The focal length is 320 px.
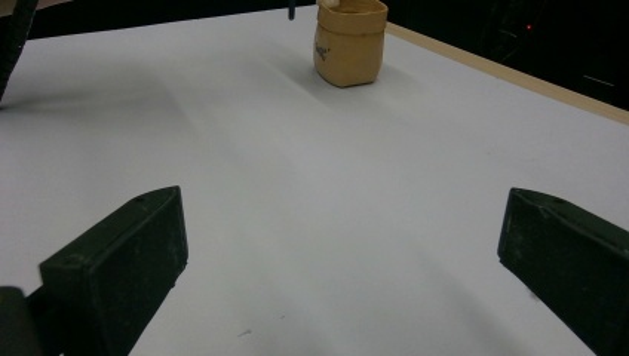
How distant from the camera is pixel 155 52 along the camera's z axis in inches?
16.86

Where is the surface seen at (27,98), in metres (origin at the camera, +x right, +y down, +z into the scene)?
(-0.292, -0.080, 0.327)

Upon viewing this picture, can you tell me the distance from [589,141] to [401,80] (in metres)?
0.186

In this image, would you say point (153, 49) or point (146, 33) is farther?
point (146, 33)

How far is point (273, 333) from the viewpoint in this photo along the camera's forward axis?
153 mm

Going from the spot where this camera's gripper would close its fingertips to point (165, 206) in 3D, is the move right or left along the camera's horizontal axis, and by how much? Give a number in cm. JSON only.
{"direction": "left", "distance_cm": 4.5}

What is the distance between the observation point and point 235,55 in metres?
0.424

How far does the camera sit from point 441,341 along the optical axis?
0.150 metres

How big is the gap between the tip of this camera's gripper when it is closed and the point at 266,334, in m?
0.085

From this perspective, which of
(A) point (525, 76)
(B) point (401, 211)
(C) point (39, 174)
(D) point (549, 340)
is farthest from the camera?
(A) point (525, 76)

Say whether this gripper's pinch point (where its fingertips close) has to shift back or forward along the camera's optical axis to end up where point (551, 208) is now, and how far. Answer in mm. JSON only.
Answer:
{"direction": "back", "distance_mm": 45}

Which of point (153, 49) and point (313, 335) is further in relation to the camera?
point (153, 49)

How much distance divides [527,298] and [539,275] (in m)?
0.121

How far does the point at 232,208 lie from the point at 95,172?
11.5cm

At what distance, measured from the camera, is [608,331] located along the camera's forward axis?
61 millimetres

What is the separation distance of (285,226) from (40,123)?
25.8 cm

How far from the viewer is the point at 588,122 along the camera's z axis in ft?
1.009

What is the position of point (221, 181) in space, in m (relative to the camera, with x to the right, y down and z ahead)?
(-0.067, 0.003, 0.235)

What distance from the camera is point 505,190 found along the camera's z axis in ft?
0.760

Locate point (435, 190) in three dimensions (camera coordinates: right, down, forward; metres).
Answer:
(0.087, 0.009, 0.231)

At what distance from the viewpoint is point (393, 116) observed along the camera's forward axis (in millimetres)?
311

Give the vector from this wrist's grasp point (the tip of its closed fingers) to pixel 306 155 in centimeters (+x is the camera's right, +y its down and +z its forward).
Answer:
(-1.5, -2.5, 14.8)

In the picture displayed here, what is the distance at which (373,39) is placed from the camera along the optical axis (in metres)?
0.326

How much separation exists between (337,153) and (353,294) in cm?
12.4

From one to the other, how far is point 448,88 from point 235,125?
0.783ft

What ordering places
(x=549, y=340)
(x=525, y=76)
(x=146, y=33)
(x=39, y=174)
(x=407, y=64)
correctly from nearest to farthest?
(x=549, y=340), (x=39, y=174), (x=407, y=64), (x=525, y=76), (x=146, y=33)

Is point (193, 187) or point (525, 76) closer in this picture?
point (193, 187)
